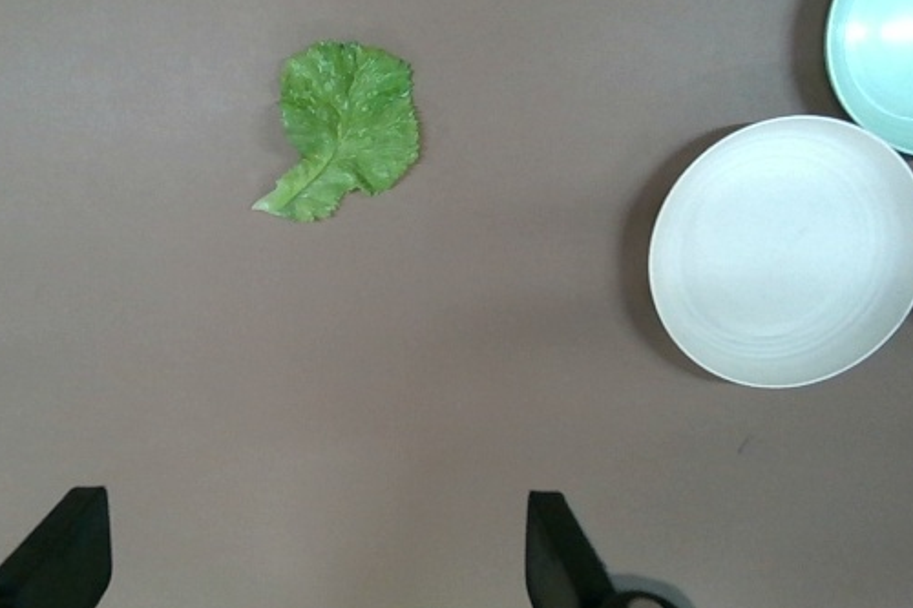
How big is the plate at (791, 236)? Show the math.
Physical span ≈ 22.4 cm
Opposite edges: (687, 352), (890, 150)
Span in the image = √((890 - 687)² + (352 - 150)²) = 286 px
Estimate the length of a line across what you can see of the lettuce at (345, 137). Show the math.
Physical span ≈ 14.2 cm
Opposite edges: (329, 214), (364, 46)
Span in the image = √((364 - 329)² + (214 - 46)²) = 172 px
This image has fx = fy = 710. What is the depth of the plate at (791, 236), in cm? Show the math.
Distance from the camera = focal length · physical span / span in the image = 710 · 22.4 / 286 = 55.6 cm
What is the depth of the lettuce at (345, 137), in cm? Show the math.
Distance from the camera = focal length · physical span / span in the image = 710 · 14.2 / 172 = 58.6 cm
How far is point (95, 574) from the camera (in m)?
0.144
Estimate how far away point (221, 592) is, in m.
0.681
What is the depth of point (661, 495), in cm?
64.9
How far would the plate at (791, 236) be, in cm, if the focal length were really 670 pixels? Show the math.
Distance from the camera = focal length · physical span / span in the image = 670 · 22.4 / 286 = 52.5 cm
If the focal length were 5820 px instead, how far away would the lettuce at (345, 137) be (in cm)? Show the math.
Distance from the camera = focal length · physical span / span in the image = 5820 · 14.2 / 172 = 480.5 cm
